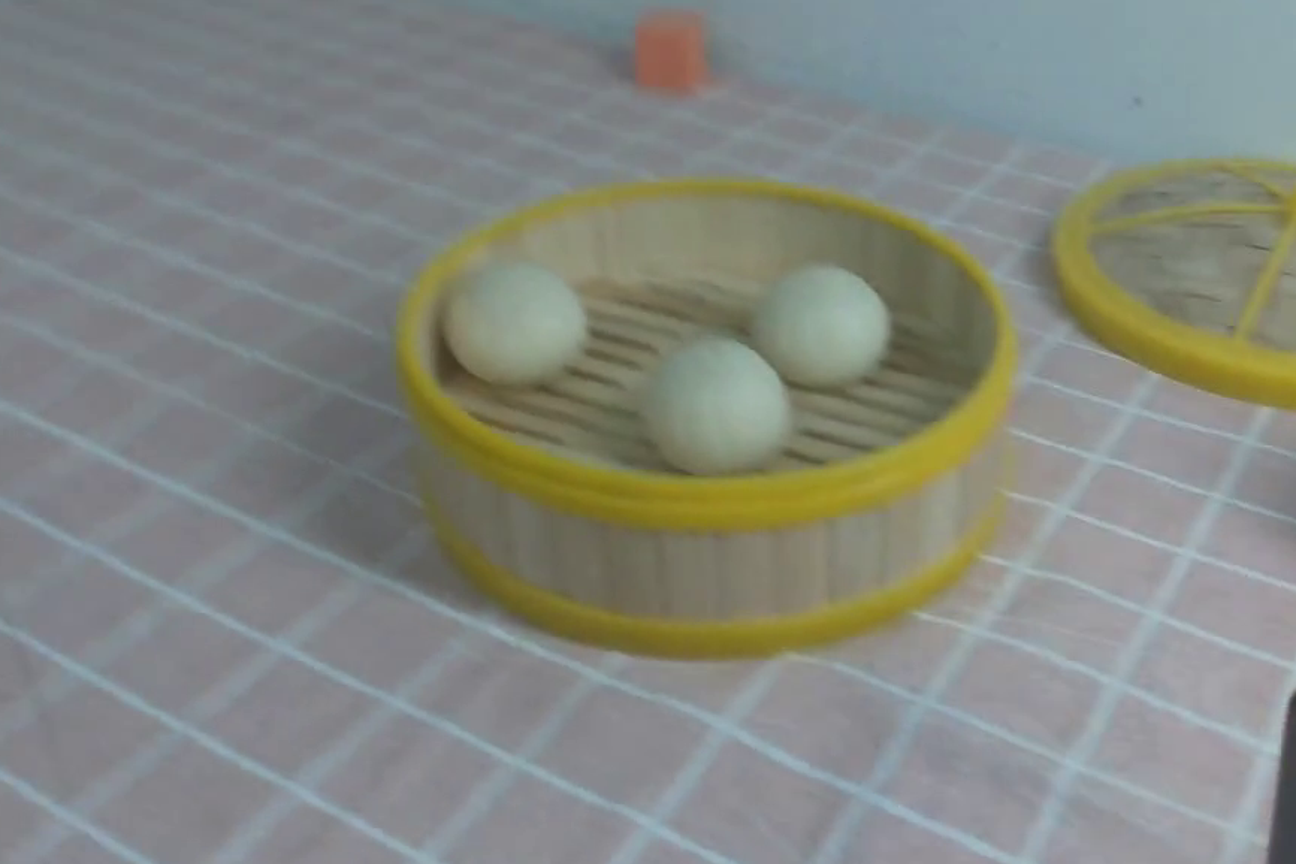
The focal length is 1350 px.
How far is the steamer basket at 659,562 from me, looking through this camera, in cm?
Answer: 42.6 cm
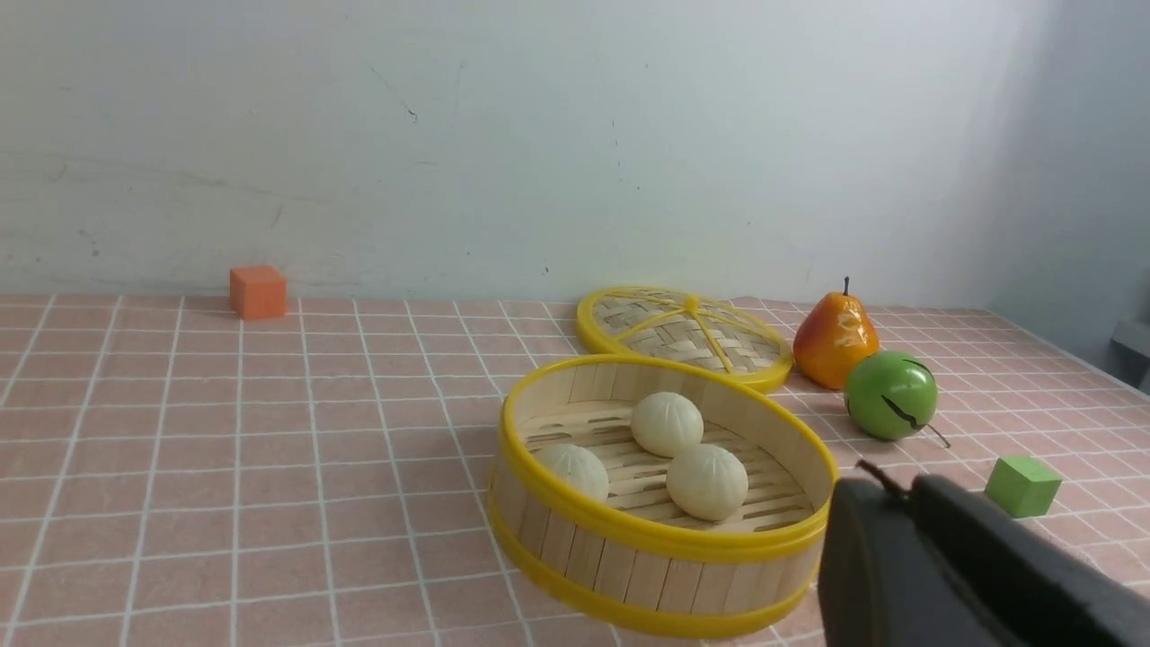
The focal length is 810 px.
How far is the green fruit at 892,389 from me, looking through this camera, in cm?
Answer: 68.6 cm
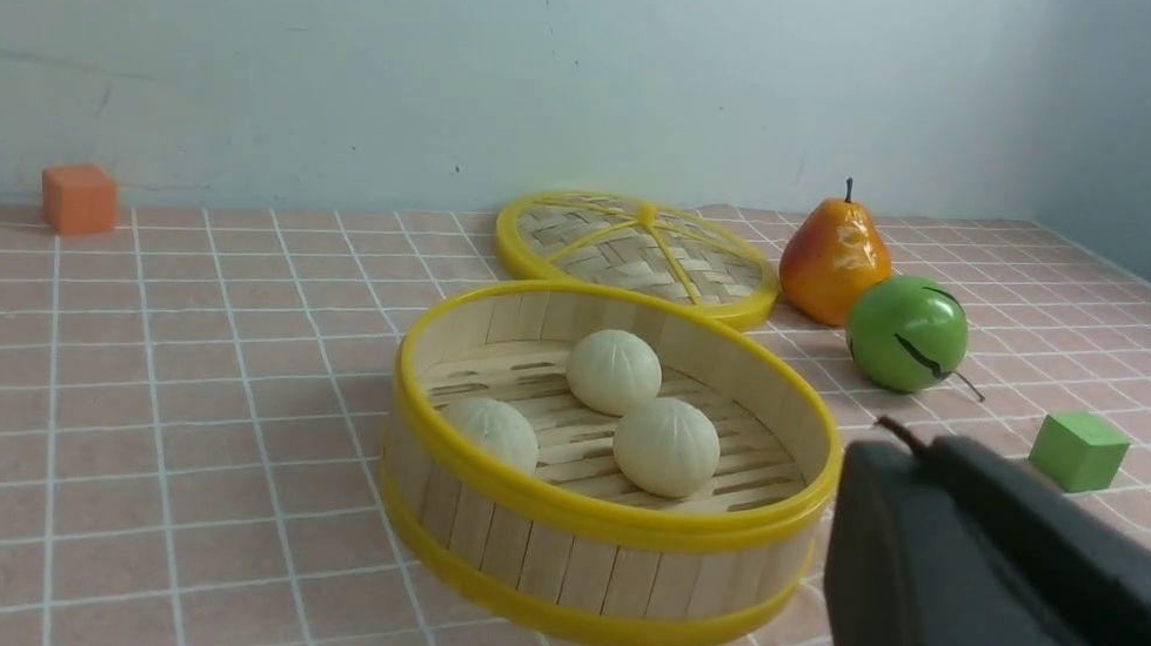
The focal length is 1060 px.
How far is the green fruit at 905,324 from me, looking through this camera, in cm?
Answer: 68.8 cm
